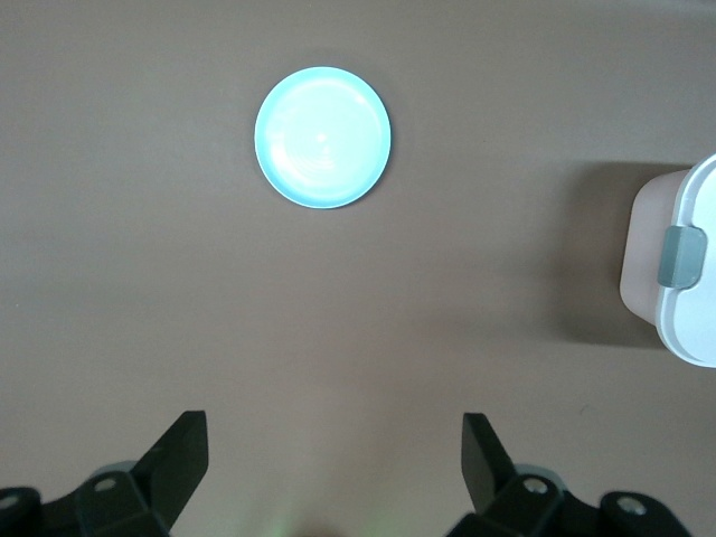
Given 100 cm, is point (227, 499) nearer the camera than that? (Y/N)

Y

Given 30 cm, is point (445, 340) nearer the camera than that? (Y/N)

N

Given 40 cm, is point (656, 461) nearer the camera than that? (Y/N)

N

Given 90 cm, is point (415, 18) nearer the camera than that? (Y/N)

Y

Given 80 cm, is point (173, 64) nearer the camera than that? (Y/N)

Y

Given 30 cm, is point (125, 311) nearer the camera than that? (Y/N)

N

